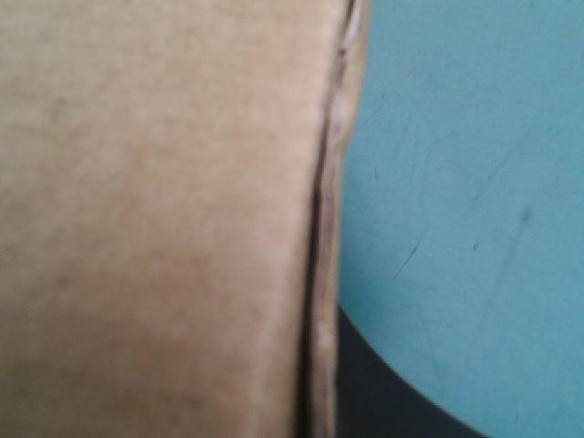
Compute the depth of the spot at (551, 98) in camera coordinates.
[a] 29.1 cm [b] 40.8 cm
a
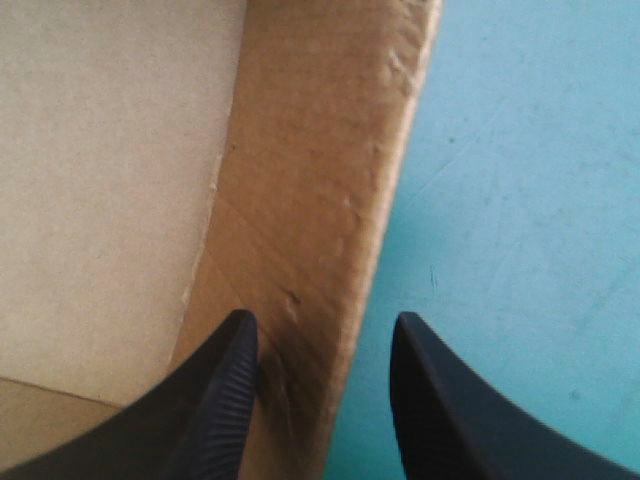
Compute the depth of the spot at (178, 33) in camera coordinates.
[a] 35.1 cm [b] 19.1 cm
b
